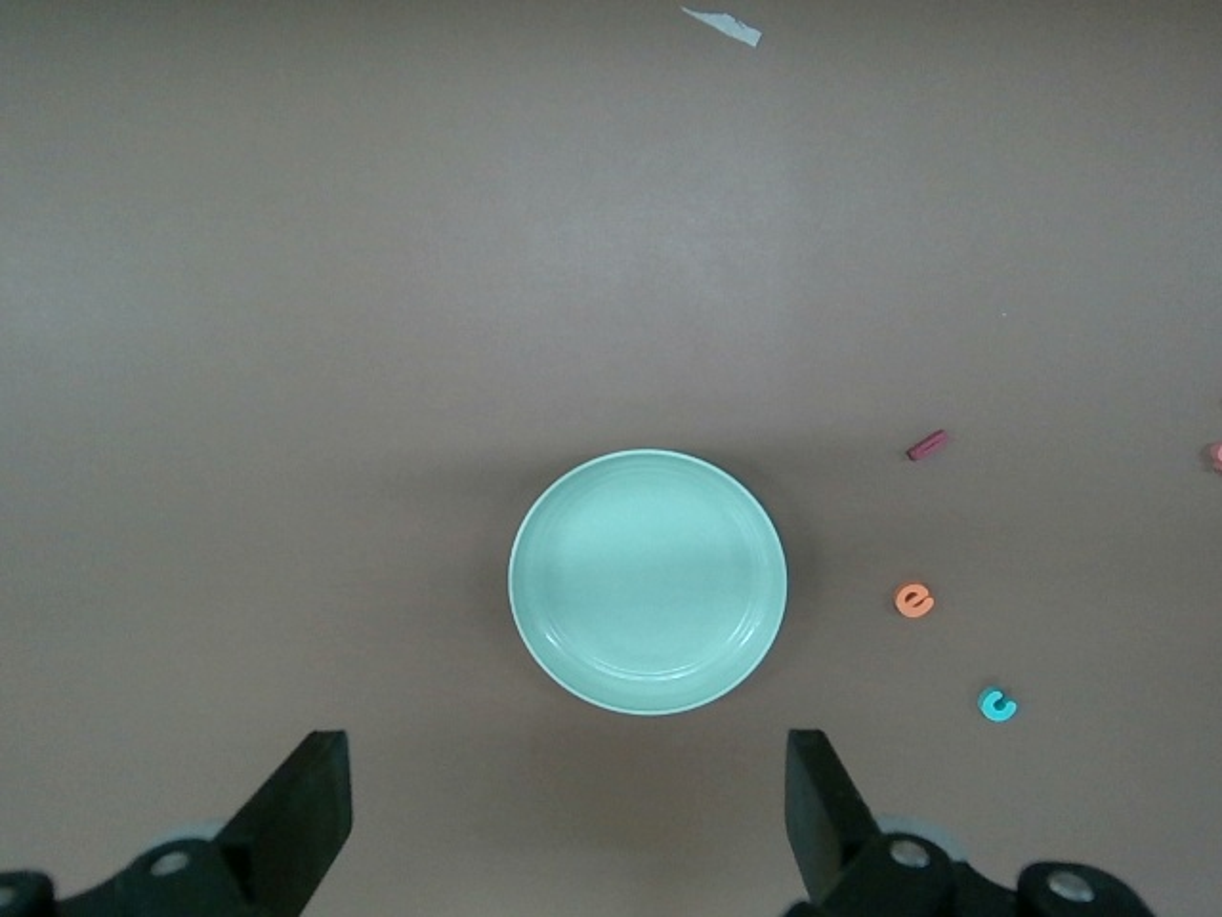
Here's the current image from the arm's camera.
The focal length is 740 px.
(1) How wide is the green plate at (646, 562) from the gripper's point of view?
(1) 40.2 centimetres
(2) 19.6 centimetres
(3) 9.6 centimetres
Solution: (2)
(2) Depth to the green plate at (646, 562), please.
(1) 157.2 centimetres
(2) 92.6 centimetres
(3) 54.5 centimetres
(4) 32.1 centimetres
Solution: (3)
